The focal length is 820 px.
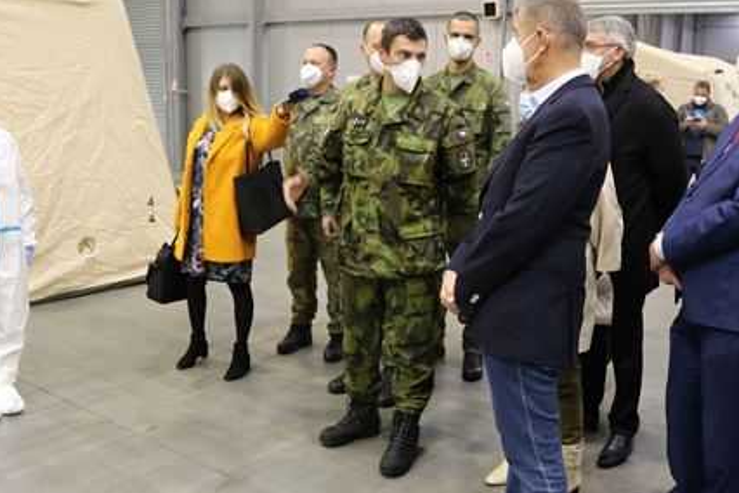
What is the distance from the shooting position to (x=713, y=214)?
2.30 meters

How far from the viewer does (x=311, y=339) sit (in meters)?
4.71

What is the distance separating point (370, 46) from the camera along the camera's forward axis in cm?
353

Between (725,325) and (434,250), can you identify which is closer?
(725,325)

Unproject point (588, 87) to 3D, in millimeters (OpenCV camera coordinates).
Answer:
(543, -392, 2032)

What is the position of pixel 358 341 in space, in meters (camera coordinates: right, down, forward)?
(-0.04, 0.38, 3.29)

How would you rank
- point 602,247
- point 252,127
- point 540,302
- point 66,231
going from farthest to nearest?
point 66,231
point 252,127
point 602,247
point 540,302

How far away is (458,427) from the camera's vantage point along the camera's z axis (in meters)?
3.59

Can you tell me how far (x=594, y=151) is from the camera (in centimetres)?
198

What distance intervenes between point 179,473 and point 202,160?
156 centimetres

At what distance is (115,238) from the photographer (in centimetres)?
582

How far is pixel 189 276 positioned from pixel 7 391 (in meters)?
0.98

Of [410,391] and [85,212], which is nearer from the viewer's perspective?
[410,391]

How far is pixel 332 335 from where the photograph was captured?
175 inches

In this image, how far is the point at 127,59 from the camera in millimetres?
5918

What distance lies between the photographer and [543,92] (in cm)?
208

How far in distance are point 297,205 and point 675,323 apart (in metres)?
2.06

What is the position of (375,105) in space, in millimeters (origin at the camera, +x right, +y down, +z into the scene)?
(24, -528, 3096)

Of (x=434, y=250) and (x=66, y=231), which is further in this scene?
(x=66, y=231)

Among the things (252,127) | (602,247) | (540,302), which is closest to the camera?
(540,302)

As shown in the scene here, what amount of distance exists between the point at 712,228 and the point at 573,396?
0.84 meters

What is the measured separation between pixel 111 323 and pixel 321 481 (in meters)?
2.46

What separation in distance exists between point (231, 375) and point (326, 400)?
548 mm
